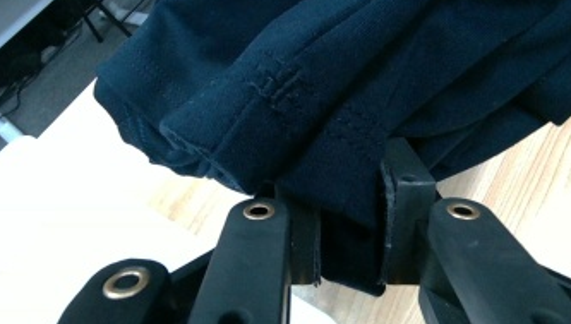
Question: From where this photo was taken, how far away is pixel column 216, row 156 in centimetres? No need to be exact.
Answer: Around 8 centimeters

Question: What depth does the camera see pixel column 258, row 50 at in centimetres? No need to be exact.
Answer: Around 8 centimeters

Question: What's the distance from my viewpoint to pixel column 124, row 244 in centimetres? No need to be exact.
Answer: Around 31 centimeters

Question: the depth at pixel column 431, row 321 in centimetres? No need to be exact.
Answer: Around 8 centimeters

